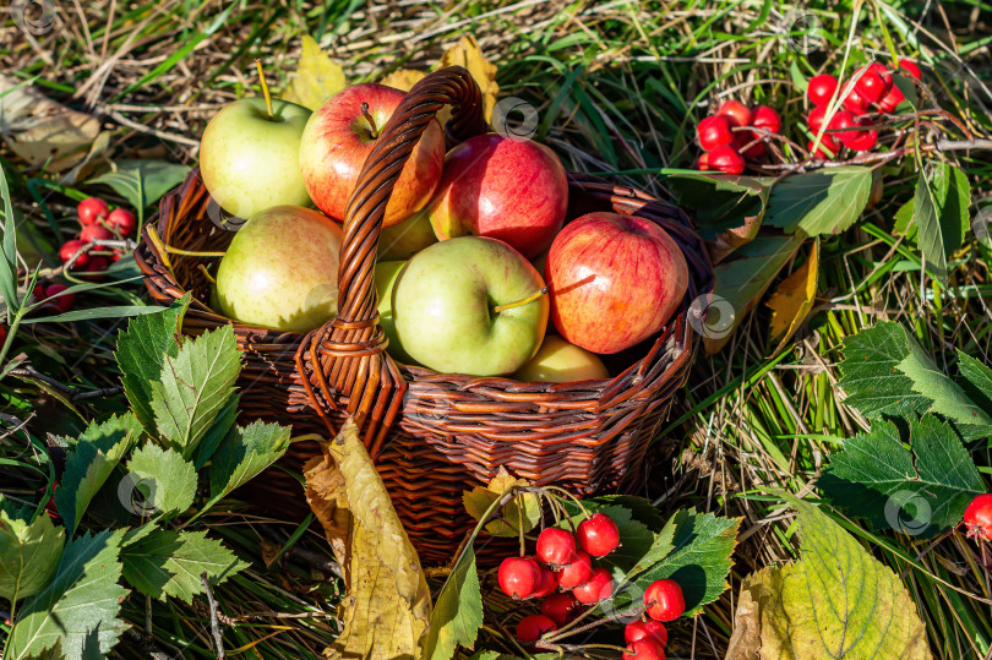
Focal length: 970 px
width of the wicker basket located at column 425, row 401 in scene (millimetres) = 233
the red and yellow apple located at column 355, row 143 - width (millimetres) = 68
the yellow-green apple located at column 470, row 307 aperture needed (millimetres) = 68
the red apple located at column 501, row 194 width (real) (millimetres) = 64
